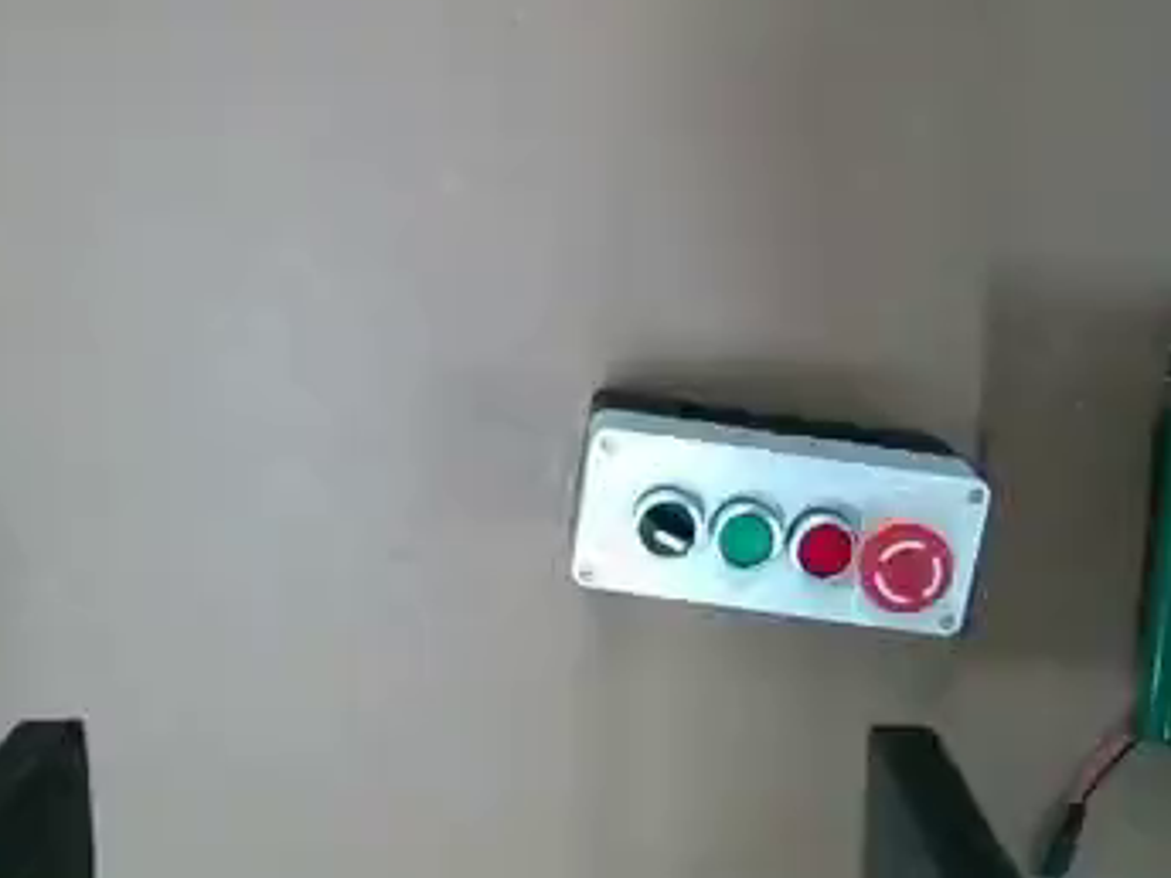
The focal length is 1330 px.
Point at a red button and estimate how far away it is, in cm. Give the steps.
Position in the image: (903, 556)
Edge pixels: (907, 522), (907, 614)
Size in the image = 614 - 522 = 92 px
Physical size ≈ 3.8 cm
Depth = focal length × physical size / size in the image = 1330 × 3.8 / 92 = 54.9 cm
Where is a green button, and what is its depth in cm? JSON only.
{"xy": [743, 535], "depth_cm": 55.0}
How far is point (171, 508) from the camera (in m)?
0.63
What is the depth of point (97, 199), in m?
0.60
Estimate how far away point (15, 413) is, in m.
0.62
